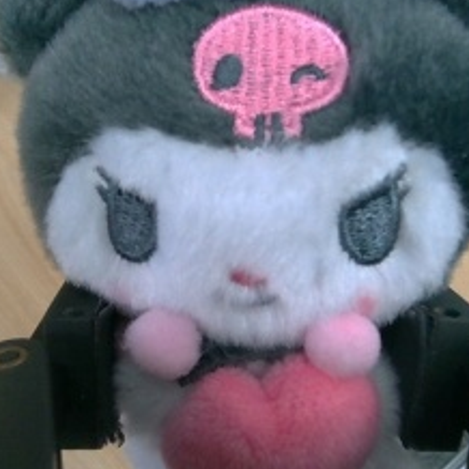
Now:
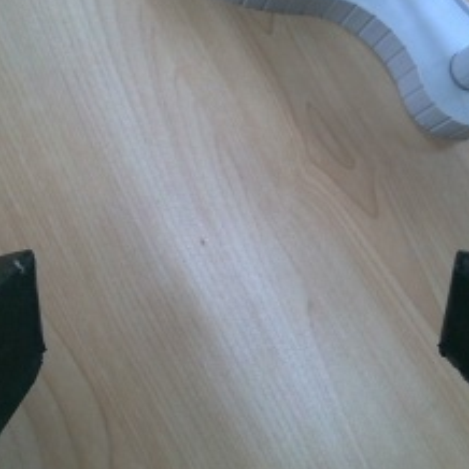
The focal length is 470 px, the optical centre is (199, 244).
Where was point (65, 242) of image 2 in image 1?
out of view
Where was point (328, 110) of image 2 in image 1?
hidden
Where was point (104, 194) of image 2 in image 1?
out of view
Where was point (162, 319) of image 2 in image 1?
[8, 318]
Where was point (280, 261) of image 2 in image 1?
hidden
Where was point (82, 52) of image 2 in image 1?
out of view
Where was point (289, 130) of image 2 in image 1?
hidden
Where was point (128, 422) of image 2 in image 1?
out of view
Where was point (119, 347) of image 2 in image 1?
out of view
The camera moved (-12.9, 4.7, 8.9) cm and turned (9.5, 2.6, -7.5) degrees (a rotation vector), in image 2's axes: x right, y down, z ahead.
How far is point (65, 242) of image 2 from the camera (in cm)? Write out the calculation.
Same point in image 1: out of view, so can't triangulate
Estimated depth ~ 19.0 cm
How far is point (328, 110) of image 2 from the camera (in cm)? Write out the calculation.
Same point in image 1: hidden, so can't triangulate
Estimated depth ~ 22.0 cm
